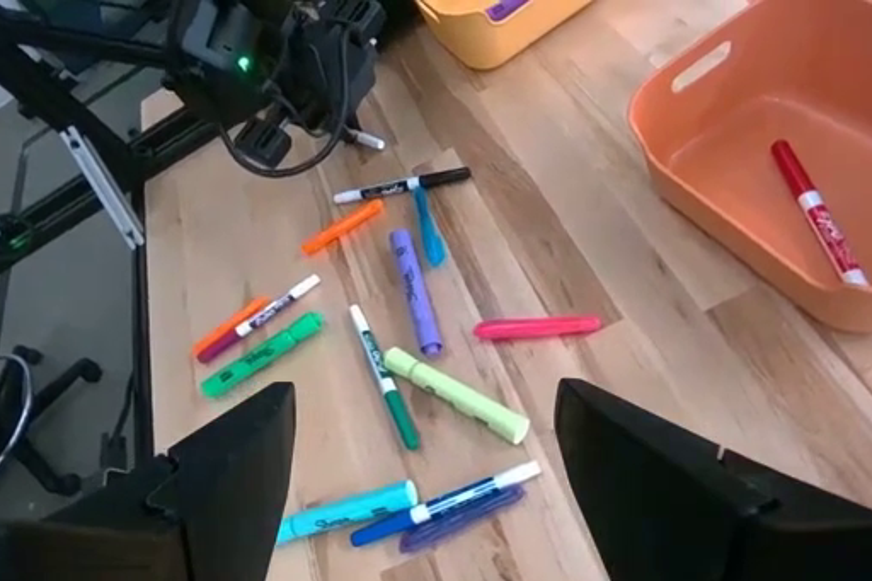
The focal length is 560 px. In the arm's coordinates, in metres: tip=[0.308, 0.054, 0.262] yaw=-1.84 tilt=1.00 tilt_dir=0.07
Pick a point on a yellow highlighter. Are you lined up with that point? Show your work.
Yellow highlighter: pixel (508, 423)
Going straight down, the gripper lands at: (614, 563)
Gap right in the image: about -0.046 m
Gap up in the image: about 0.085 m
Image right, in the arm's axes = (cos(yaw), sin(yaw)) = (cos(-1.84), sin(-1.84)) = (-0.266, -0.964)
Image up, in the arm's axes = (-sin(yaw), cos(yaw)) = (0.964, -0.266)
Move = gap right * image right + gap up * image up = -0.046 * (-0.266, -0.964) + 0.085 * (0.964, -0.266) = (0.094, 0.022) m
Goal = tip + move = (0.308, 0.054) + (0.094, 0.022) = (0.402, 0.076) m
Distance to move = sqrt(0.094^2 + 0.022^2) = 0.097 m
Lined up (within 0.02 m)? 0.097 >= 0.02, so no
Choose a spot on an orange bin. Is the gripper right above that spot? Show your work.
Orange bin: pixel (796, 75)
Going straight down, the gripper lands at: (614, 563)
Gap right in the image: about 0.185 m
Gap up in the image: about 0.297 m
Image right, in the arm's axes = (cos(yaw), sin(yaw)) = (cos(-1.84), sin(-1.84)) = (-0.266, -0.964)
Image up, in the arm's axes = (-sin(yaw), cos(yaw)) = (0.964, -0.266)
Move = gap right * image right + gap up * image up = 0.185 * (-0.266, -0.964) + 0.297 * (0.964, -0.266) = (0.237, -0.257) m
Goal = tip + move = (0.308, 0.054) + (0.237, -0.257) = (0.545, -0.203) m
Distance to move = sqrt(0.237^2 + (-0.257)^2) = 0.350 m
Lined up (within 0.02 m)? 0.350 >= 0.02, so no
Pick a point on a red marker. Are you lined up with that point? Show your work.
Red marker: pixel (809, 201)
Going straight down, the gripper lands at: (614, 563)
Gap right in the image: about 0.162 m
Gap up in the image: about 0.202 m
Image right, in the arm's axes = (cos(yaw), sin(yaw)) = (cos(-1.84), sin(-1.84)) = (-0.266, -0.964)
Image up, in the arm's axes = (-sin(yaw), cos(yaw)) = (0.964, -0.266)
Move = gap right * image right + gap up * image up = 0.162 * (-0.266, -0.964) + 0.202 * (0.964, -0.266) = (0.152, -0.210) m
Goal = tip + move = (0.308, 0.054) + (0.152, -0.210) = (0.460, -0.156) m
Distance to move = sqrt(0.152^2 + (-0.210)^2) = 0.259 m
Lined up (within 0.02 m)? 0.259 >= 0.02, so no
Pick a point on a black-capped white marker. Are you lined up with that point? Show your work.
Black-capped white marker: pixel (455, 176)
Going straight down, the gripper lands at: (614, 563)
Gap right in the image: about -0.066 m
Gap up in the image: about 0.316 m
Image right, in the arm's axes = (cos(yaw), sin(yaw)) = (cos(-1.84), sin(-1.84)) = (-0.266, -0.964)
Image up, in the arm's axes = (-sin(yaw), cos(yaw)) = (0.964, -0.266)
Move = gap right * image right + gap up * image up = -0.066 * (-0.266, -0.964) + 0.316 * (0.964, -0.266) = (0.322, -0.020) m
Goal = tip + move = (0.308, 0.054) + (0.322, -0.020) = (0.630, 0.034) m
Distance to move = sqrt(0.322^2 + (-0.020)^2) = 0.323 m
Lined up (within 0.02 m)? 0.323 >= 0.02, so no
